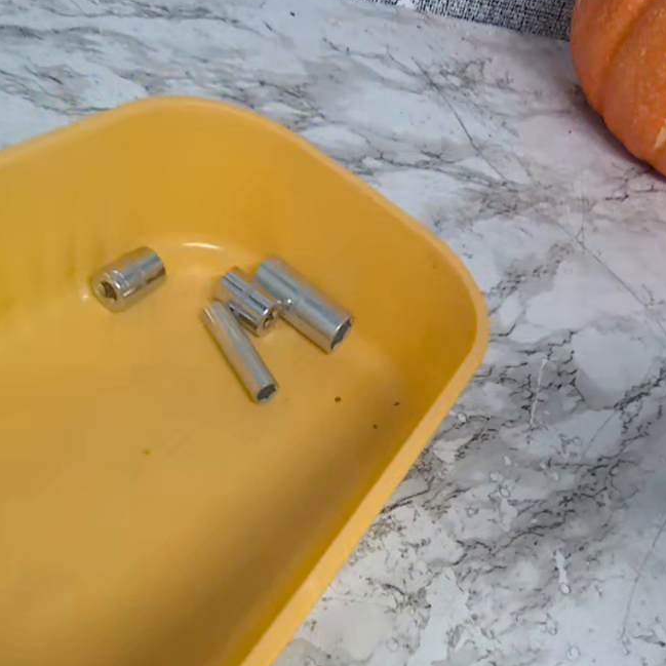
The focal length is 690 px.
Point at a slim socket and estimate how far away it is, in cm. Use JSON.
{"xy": [219, 320], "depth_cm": 27.5}
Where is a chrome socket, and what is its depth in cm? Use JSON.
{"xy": [308, 307], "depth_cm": 29.1}
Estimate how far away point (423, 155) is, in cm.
41.8
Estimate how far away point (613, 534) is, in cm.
30.2
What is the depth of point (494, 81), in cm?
50.9
